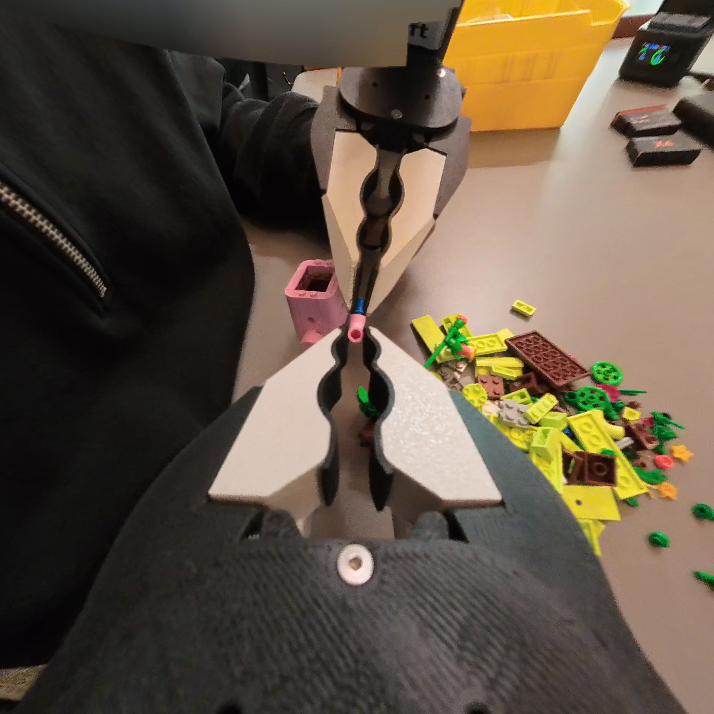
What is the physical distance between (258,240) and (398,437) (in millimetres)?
307

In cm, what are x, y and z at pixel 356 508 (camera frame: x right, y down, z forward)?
(-0.1, 9.2, 18.3)

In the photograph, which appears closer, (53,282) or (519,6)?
(53,282)

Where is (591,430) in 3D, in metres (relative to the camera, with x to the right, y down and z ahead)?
(0.142, 0.044, 0.181)

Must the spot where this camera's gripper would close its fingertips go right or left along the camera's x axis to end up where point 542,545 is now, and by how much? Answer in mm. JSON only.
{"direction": "right", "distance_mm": 35}

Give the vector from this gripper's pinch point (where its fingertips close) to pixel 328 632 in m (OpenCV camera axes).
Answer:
(-0.004, 0.054, -0.110)

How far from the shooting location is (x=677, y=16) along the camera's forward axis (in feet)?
1.248

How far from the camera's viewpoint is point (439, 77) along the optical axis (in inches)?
6.90

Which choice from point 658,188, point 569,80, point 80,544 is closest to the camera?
point 80,544

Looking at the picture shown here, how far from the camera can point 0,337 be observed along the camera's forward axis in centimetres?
12.2

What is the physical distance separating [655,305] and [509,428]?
0.171 metres

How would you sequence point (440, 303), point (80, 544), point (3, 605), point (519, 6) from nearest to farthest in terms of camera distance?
point (3, 605)
point (80, 544)
point (440, 303)
point (519, 6)

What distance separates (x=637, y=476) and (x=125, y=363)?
0.973 ft

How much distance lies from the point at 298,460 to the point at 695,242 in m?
0.387

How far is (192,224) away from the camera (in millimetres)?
216

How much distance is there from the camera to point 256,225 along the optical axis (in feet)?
1.100

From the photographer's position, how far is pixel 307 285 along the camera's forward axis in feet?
0.744

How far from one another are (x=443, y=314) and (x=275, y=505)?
0.218m

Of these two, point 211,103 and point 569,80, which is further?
point 569,80

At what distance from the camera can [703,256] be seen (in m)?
0.255

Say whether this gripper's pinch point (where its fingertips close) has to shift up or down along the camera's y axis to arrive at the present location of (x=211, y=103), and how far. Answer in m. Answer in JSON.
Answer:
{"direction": "up", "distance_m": 0.233}

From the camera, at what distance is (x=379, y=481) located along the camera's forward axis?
7.6cm

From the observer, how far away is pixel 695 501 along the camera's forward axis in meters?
0.169

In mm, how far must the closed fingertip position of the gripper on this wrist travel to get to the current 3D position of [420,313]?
116

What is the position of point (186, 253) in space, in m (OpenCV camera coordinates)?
(-0.121, -0.074, 0.213)

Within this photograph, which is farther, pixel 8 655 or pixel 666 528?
pixel 666 528

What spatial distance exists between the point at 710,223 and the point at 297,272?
1.230 ft
